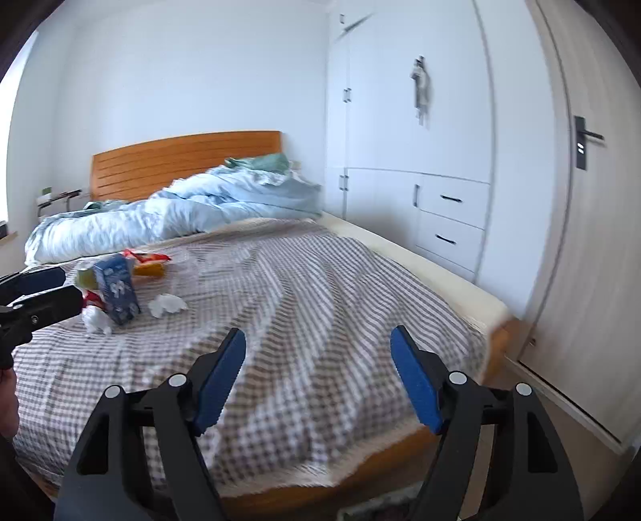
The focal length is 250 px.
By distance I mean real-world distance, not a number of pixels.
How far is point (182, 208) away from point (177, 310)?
481mm

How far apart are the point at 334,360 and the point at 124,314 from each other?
1.277ft

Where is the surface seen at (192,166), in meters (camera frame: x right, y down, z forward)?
(-1.026, -0.801, 1.702)

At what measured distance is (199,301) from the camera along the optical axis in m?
0.460

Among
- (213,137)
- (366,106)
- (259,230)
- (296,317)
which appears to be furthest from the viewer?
(213,137)

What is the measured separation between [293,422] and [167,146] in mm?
2133

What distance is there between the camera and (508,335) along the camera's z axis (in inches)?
15.64

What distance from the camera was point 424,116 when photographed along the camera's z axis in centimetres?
102.3

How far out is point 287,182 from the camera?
852 millimetres

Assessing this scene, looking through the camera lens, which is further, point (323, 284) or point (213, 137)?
point (213, 137)

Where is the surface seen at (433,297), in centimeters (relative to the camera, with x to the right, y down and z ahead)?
(21.5, 6.1, 42.8)

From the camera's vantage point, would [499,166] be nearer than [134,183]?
Yes

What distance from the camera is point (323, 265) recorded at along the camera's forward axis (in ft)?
2.080

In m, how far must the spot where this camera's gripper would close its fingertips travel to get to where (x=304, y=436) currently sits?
0.169

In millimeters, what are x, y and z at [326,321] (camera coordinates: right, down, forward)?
(12, 90, 393)

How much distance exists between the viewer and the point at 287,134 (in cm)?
197.6

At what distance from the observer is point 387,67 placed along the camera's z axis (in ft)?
3.766

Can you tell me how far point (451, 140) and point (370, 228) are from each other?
34.72 inches

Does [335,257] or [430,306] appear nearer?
[430,306]

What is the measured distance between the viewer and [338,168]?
1.992m

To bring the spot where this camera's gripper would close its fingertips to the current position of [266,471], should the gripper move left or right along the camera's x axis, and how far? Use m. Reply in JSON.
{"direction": "left", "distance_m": 0.057}

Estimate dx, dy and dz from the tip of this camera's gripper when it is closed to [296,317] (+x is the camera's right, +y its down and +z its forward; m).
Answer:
(-0.040, 0.054, 0.296)

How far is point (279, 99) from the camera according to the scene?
1.828m

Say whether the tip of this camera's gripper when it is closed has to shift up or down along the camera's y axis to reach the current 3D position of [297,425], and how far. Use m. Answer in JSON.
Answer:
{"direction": "down", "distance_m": 0.133}

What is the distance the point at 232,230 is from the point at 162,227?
26.0 centimetres

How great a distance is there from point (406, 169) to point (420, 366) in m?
1.389

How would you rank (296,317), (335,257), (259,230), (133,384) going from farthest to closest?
(259,230), (335,257), (296,317), (133,384)
